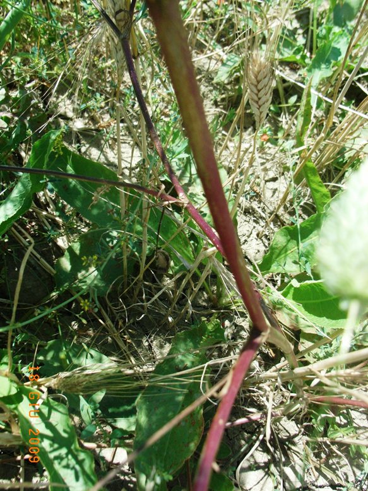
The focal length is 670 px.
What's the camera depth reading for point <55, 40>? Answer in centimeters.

Approximately 69.4 cm.

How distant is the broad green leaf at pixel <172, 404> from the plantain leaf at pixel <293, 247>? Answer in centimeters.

Approximately 19.1 cm.

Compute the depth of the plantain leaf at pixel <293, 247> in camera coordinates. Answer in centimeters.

Approximately 61.5 cm.

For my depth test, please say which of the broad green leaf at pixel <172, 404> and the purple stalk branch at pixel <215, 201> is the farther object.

The broad green leaf.

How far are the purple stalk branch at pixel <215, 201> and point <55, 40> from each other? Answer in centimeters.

Approximately 41.2 cm.

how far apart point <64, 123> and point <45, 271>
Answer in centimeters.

Approximately 17.2 cm.

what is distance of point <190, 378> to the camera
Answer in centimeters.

Approximately 52.9 cm.

